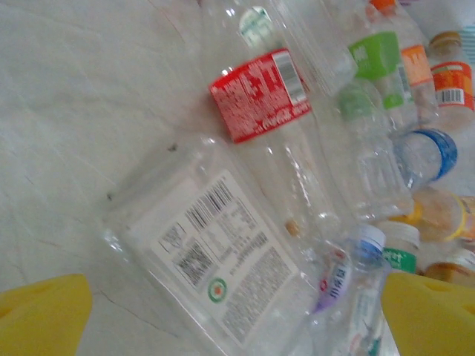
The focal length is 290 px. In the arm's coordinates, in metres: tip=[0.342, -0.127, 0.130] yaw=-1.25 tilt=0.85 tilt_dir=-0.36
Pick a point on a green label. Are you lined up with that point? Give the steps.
Green label: at (376, 55)
Spot straight below the gripper: (164, 269)
Gap right in the image: about 0.199 m
Gap up in the image: about 0.180 m
Image right, in the arm's axes = (cos(yaw), sin(yaw)) = (cos(-1.25), sin(-1.25)) = (0.315, -0.949)
Image up, in the arm's axes = (-sin(yaw), cos(yaw)) = (0.949, 0.315)
Move = gap right * image right + gap up * image up = 0.199 * (0.315, -0.949) + 0.180 * (0.949, 0.315) = (0.234, -0.132) m
Target = tip + move = (0.342, -0.127) + (0.234, -0.132) = (0.576, -0.259) m
Length of the move = sqrt(0.234^2 + (-0.132)^2) = 0.269 m
Lined up (within 0.02 m)? 0.269 >= 0.02, so no
